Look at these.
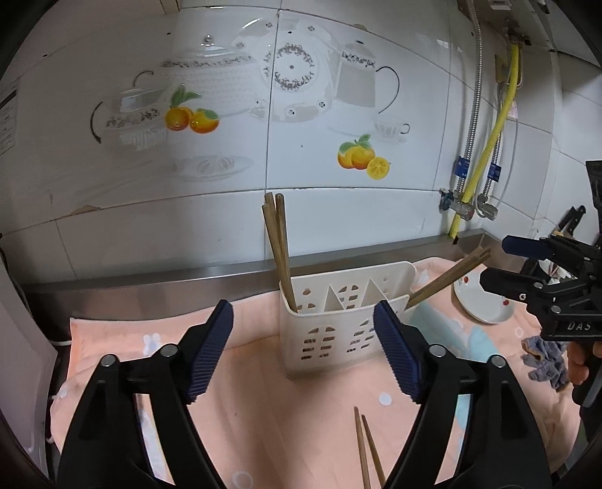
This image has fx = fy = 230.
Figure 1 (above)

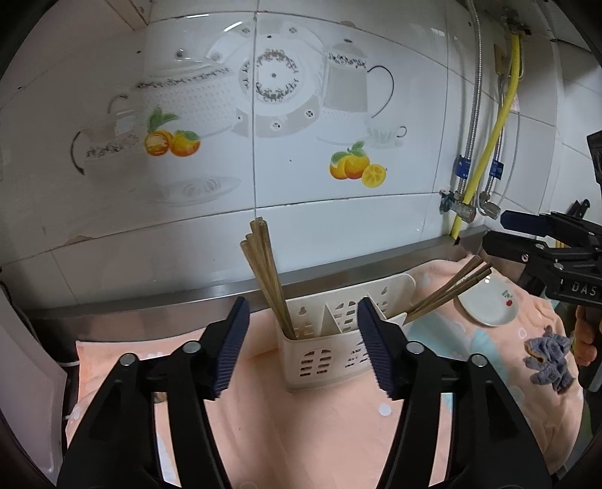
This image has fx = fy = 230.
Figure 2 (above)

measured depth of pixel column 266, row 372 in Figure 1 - 0.292 m
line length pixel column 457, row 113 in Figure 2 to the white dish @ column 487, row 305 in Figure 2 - 0.430 m
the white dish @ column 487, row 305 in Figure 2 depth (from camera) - 0.406 m
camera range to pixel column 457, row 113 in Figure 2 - 0.316 m
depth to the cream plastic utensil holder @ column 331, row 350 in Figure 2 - 0.239 m
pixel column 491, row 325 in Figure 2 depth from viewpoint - 0.348 m
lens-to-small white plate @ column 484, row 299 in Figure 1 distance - 0.429 m
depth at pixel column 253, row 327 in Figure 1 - 0.322 m
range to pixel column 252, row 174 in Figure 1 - 0.278 m
